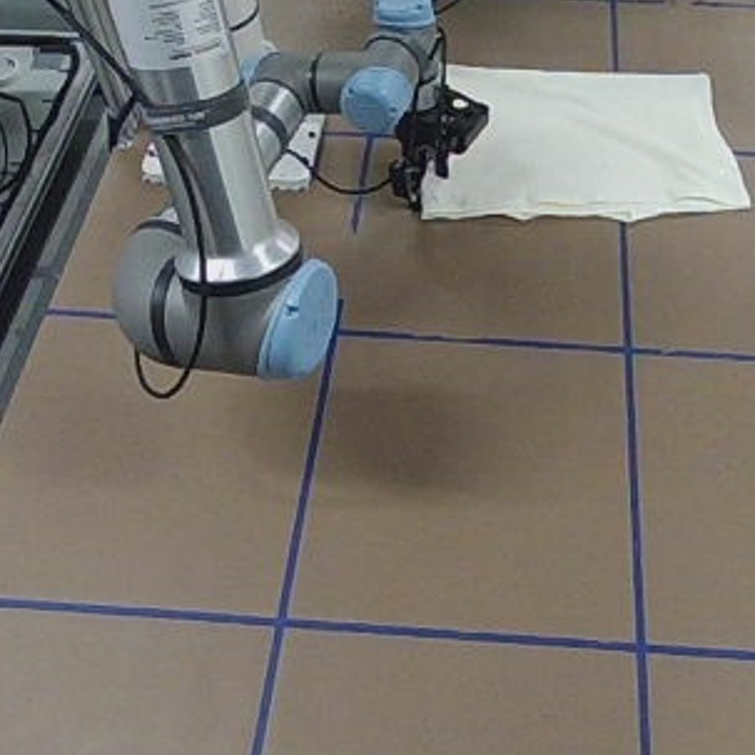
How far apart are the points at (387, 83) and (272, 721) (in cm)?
72.2
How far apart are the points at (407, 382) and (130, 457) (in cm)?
35.8
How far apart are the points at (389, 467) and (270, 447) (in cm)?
15.3
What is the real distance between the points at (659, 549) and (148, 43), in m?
0.756
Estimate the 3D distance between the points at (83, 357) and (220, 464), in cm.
26.0
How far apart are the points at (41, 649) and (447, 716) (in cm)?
45.0
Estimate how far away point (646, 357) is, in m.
1.228
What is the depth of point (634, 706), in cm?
97.3
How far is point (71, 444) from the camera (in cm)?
115.0
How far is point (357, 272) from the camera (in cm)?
131.3
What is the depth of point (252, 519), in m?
1.095
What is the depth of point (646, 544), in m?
1.076
